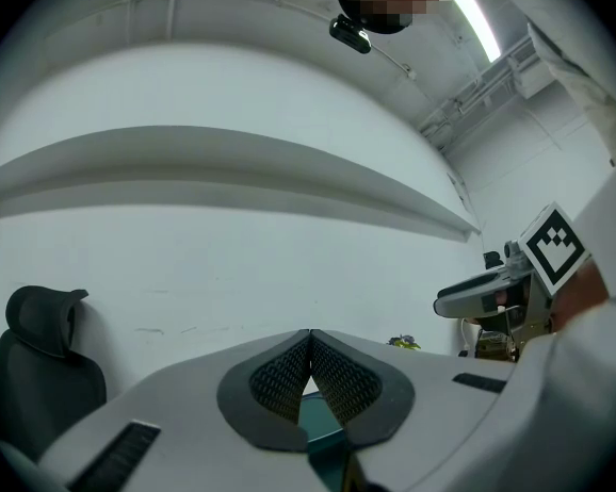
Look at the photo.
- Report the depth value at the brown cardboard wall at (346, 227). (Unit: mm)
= not in the image
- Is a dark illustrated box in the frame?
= no
